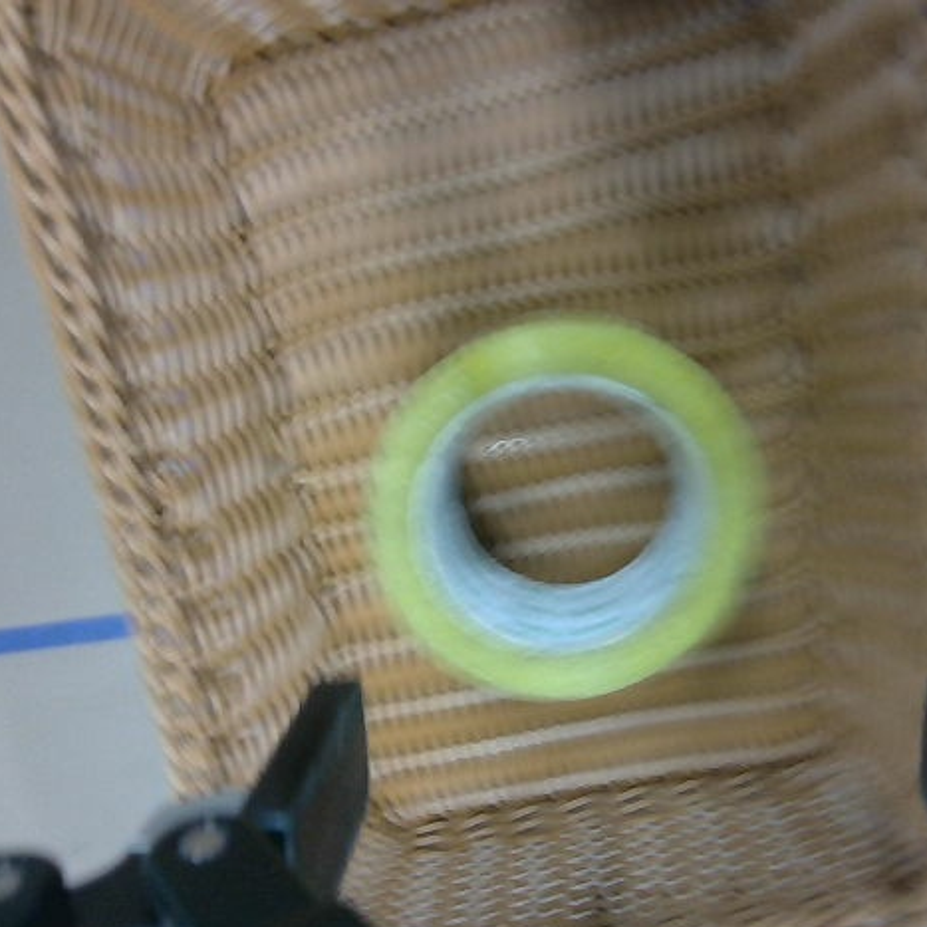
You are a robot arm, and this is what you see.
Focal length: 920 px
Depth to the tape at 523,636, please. 30.1 cm
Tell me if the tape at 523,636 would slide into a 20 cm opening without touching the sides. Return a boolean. True
